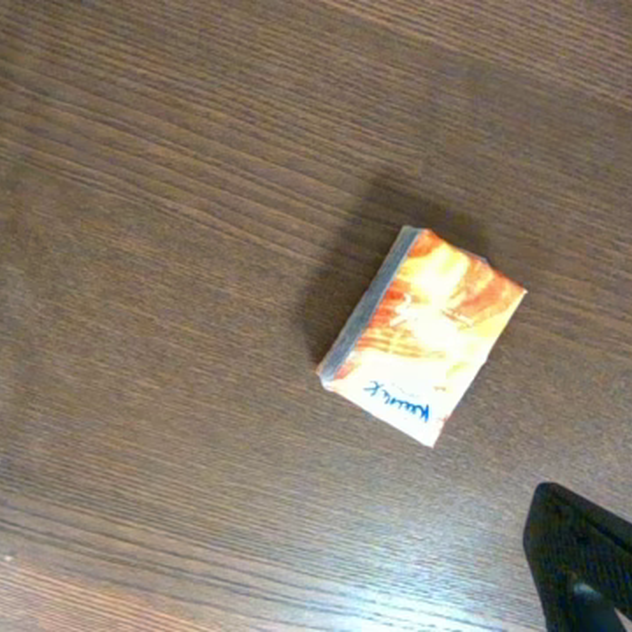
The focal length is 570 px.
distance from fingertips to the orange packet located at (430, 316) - 14.8 centimeters.
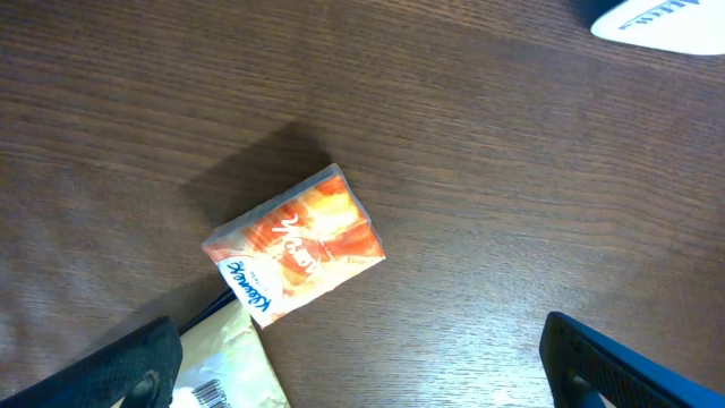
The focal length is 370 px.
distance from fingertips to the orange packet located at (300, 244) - 8.4 centimeters.
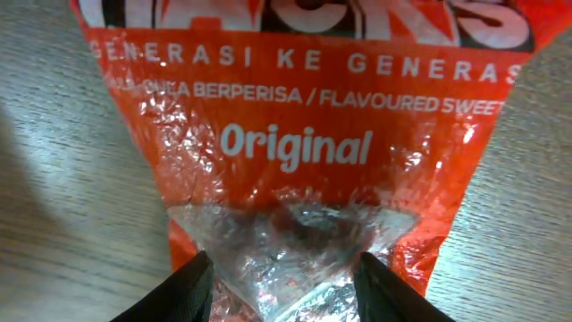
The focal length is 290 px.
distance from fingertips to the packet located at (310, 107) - 5.2 centimeters.
